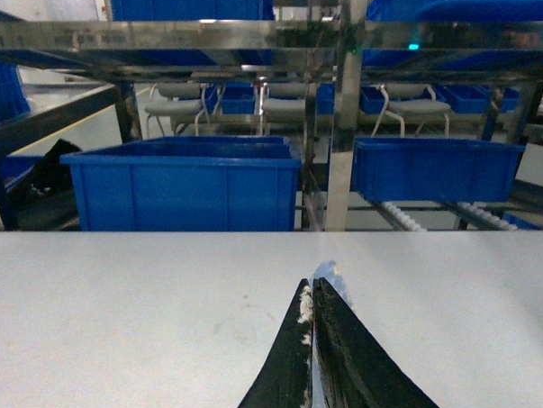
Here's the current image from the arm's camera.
(1) Along the viewing direction, how far away is the spot at <184, 281> in centimetres? Leave out the unit.
Solution: 54.6
(2) Along the viewing direction, how far away is the spot at <168, 276> in centimetres? Leave out the unit.
Solution: 55.8
(3) Along the viewing direction, how far away is the spot at <52, 343> in centimetres? Leave out the unit.
Solution: 43.7
(4) Along the viewing direction, how far away is the spot at <456, 190> in centimetres? Leave out the unit.
Solution: 108.8
(5) Along the viewing direction, how far away is the spot at <220, 331> in centimetres? Leave out the unit.
Solution: 45.1
(6) Along the viewing direction, how far away is the spot at <324, 331> in centimetres? Leave out the unit.
Solution: 8.4
(7) At what distance from the camera does the spot at <234, 172> appear in centimetres? Leave out the unit.
Solution: 70.7
